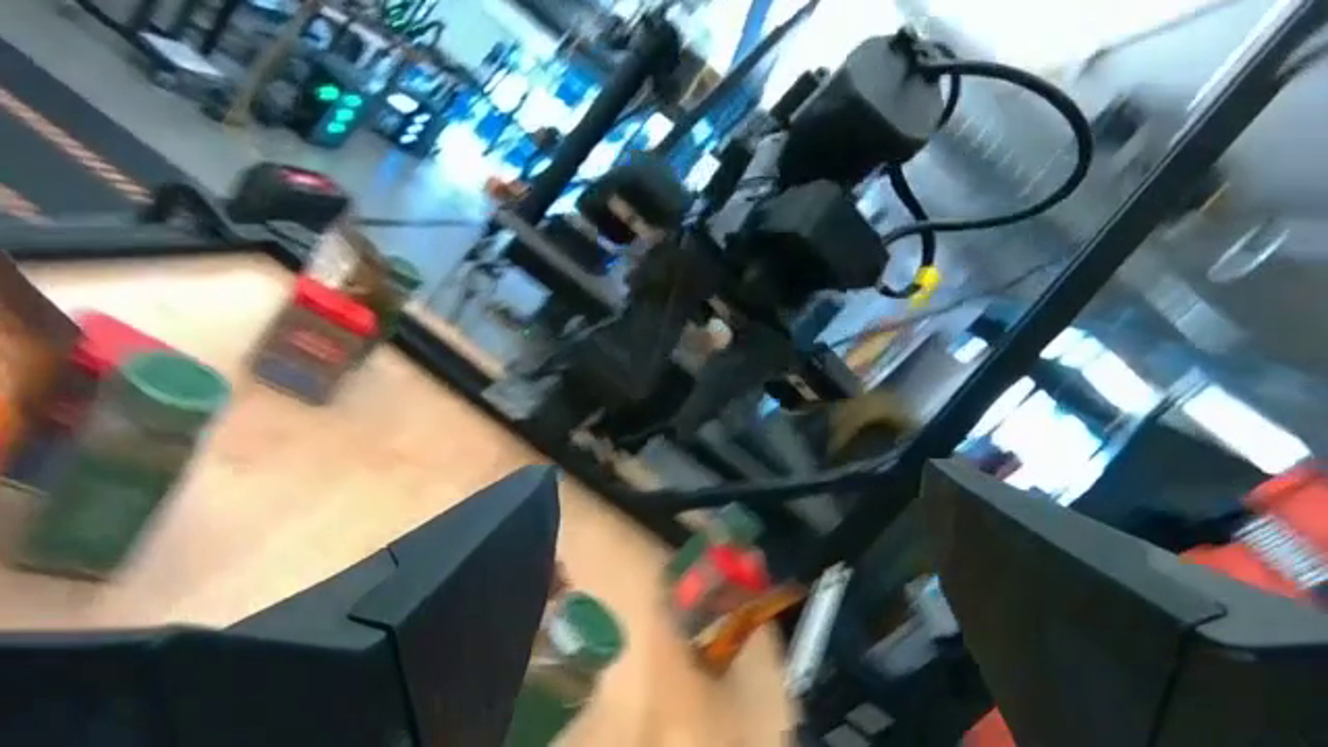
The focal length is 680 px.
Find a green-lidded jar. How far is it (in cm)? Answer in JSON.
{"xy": [162, 395], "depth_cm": 28.1}
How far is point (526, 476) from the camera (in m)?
0.099
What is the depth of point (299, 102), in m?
4.464
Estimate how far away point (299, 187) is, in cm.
256.5
